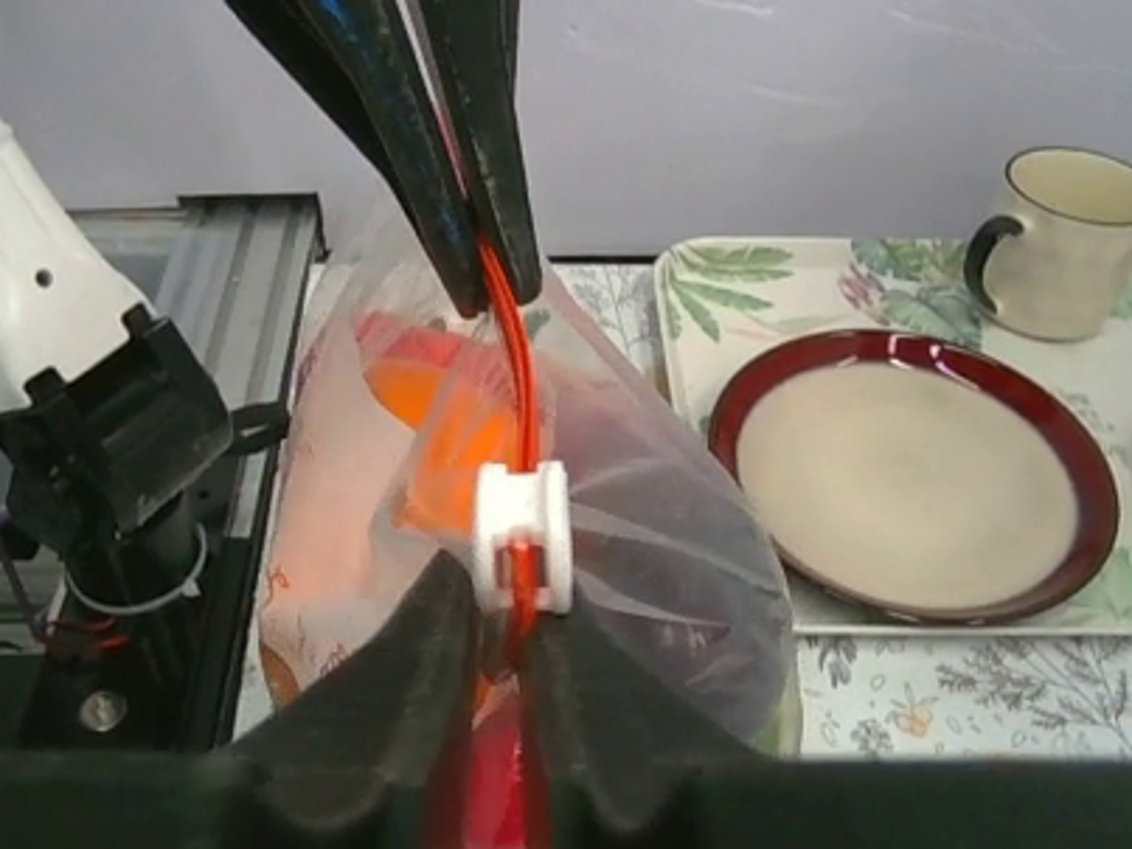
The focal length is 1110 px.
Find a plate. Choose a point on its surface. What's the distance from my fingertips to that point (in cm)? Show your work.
Where the fingertips would meet: pixel (496, 570), depth: about 14.9 cm
Plate: pixel (914, 473), depth: about 57.3 cm
Ahead = object depth - fingertip depth = 57.3 - 14.9 = 42.4 cm
Right of the fingertips: about 21.4 cm
Down from the fingertips: about 0.4 cm
Total distance = sqrt(ahead^2 + right^2 + down^2) = sqrt(42.4^2 + 21.4^2 + 0.4^2) = 47.5 cm
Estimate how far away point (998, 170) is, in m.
0.745
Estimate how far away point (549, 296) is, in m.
0.177
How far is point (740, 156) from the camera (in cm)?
74.3
